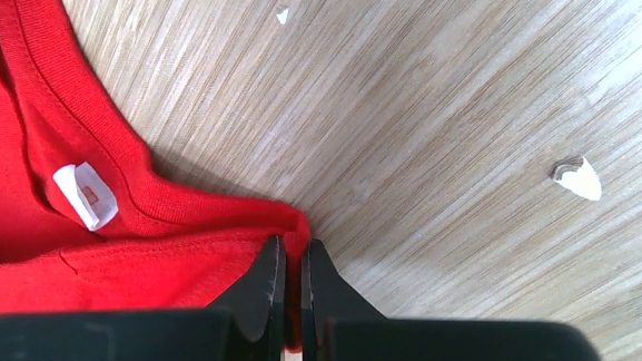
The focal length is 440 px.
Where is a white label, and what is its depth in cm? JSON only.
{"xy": [84, 187], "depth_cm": 16.3}
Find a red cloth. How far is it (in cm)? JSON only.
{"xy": [31, 113], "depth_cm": 16.5}
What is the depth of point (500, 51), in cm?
10.6
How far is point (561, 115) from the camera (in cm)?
10.6
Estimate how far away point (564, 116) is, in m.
0.11
